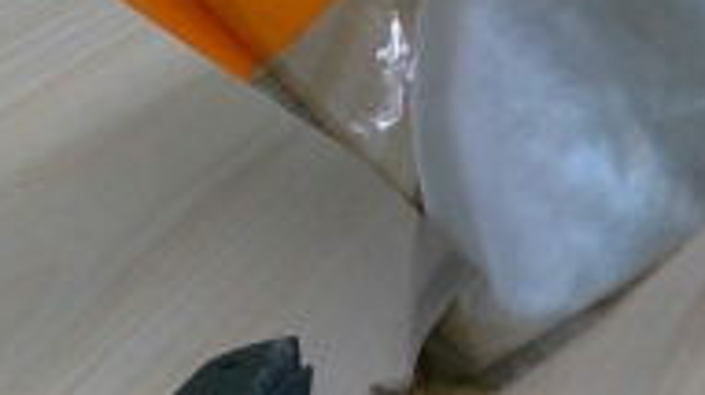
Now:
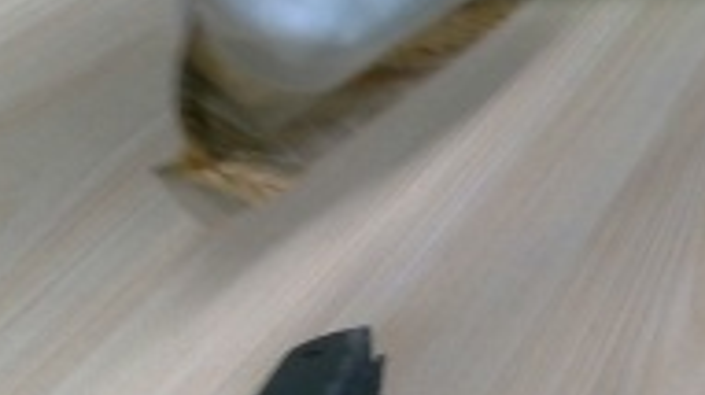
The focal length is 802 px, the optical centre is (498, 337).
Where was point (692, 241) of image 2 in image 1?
out of view
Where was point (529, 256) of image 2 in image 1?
[612, 351]
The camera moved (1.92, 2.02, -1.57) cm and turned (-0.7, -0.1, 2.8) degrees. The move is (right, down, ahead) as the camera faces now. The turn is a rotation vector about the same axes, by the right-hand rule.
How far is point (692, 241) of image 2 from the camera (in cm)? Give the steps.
Match in image 1: out of view, so can't triangulate
Depth by eye ≈ 21.0 cm
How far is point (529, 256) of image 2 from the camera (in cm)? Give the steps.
Match in image 1: (612, 351)
Lens distortion: small
Without the rotation = (612, 351) rotated by (0.7, 0.1, -2.8) degrees = (614, 336)
Disparity in x = 614 − 529 = 85 px
Pixels from centre = 614 − 498 = 116 px
Depth = (focal length × move right − pixels from centre × move ahead) / disparity = (802 × 1.92 − 116 × (-1.57)) / 85 = (1539.84 − (-182.12)) / 85 = 1721.96 / 85 = 20.3 cm
